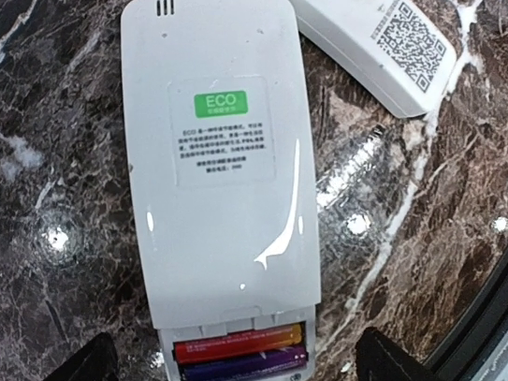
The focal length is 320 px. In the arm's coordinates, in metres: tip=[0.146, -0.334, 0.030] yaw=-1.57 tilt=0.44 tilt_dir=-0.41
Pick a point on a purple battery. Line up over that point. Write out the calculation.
Purple battery: at (248, 367)
Where the gripper would land: (236, 347)
Offset right in the picture ≈ 0.004 m
Offset up in the picture ≈ -0.009 m
Picture right, in the arm's axes = (cos(yaw), sin(yaw)) = (cos(-1.57), sin(-1.57)) = (0.001, -1.000)
Picture up, in the arm's axes = (-sin(yaw), cos(yaw)) = (1.000, 0.001)
Move = offset right × picture right + offset up × picture up = 0.004 × (0.001, -1.000) + (-0.009) × (1.000, 0.001) = (-0.009, -0.004) m
New position = tip + move = (0.146, -0.334) + (-0.009, -0.004) = (0.137, -0.338) m
Distance to move = √((-0.009)² + (-0.004)²) = 0.010 m
Lined up already (within 0.02 m)? 0.010 < 0.02, so yes
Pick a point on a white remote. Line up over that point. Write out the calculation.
White remote: at (354, 11)
Where the gripper would land: (236, 347)
Offset right in the picture ≈ 0.039 m
Offset up in the picture ≈ 0.108 m
Picture right, in the arm's axes = (cos(yaw), sin(yaw)) = (cos(-1.57), sin(-1.57)) = (0.001, -1.000)
Picture up, in the arm's axes = (-sin(yaw), cos(yaw)) = (1.000, 0.001)
Move = offset right × picture right + offset up × picture up = 0.039 × (0.001, -1.000) + 0.108 × (1.000, 0.001) = (0.108, -0.039) m
New position = tip + move = (0.146, -0.334) + (0.108, -0.039) = (0.254, -0.373) m
Distance to move = √(0.108² + (-0.039)²) = 0.115 m
Lined up already (within 0.02 m)? 0.115 ≥ 0.02, so no
